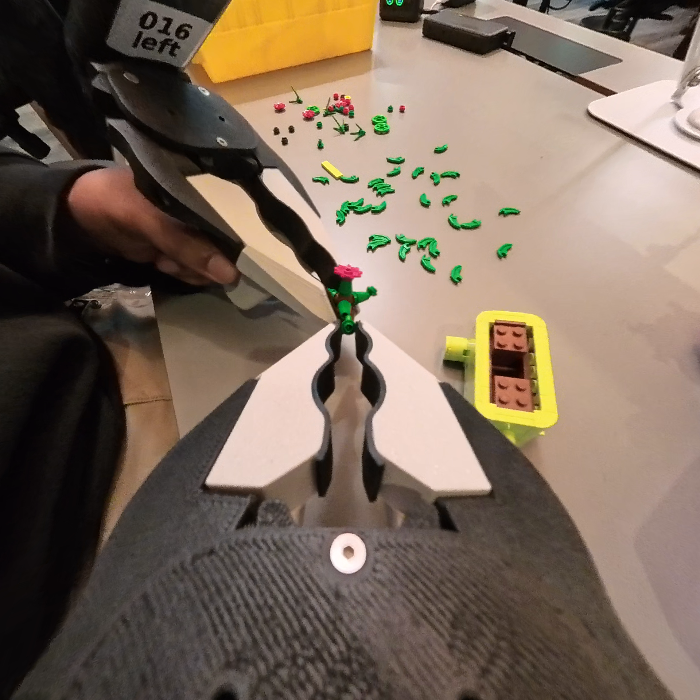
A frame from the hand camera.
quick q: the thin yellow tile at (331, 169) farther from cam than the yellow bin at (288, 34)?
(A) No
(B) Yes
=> A
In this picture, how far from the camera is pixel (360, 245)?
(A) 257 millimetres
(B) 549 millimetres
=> A
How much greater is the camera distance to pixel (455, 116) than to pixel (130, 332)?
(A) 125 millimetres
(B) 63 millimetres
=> A
